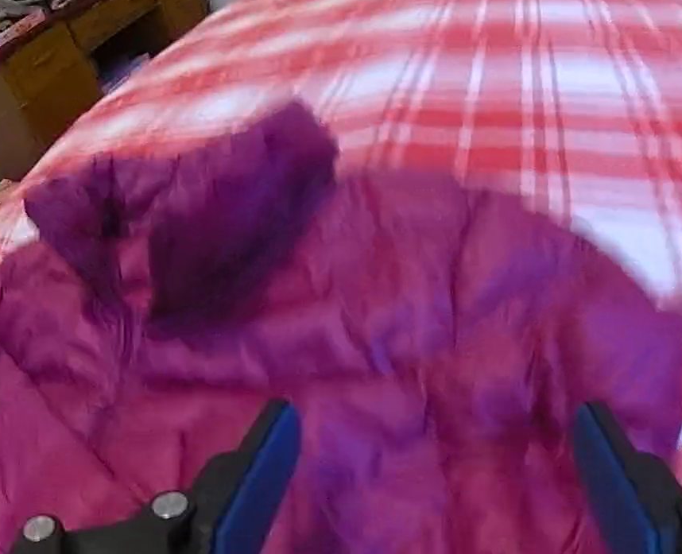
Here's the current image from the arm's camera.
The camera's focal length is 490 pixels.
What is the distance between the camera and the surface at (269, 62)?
approx. 50.4 centimeters
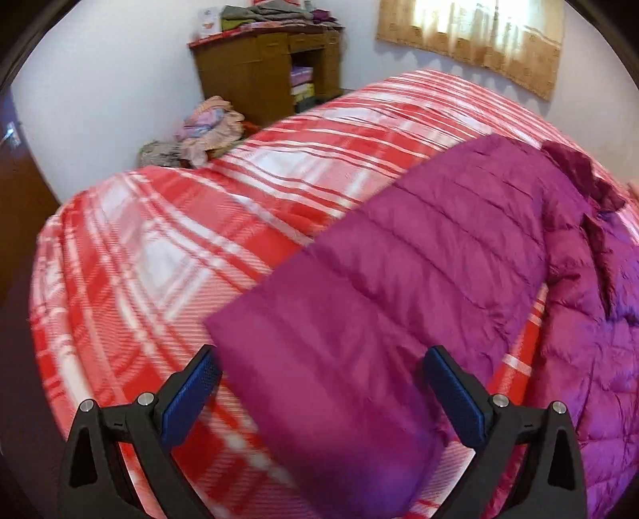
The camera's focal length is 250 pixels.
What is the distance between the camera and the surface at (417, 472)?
approx. 7.7 centimeters
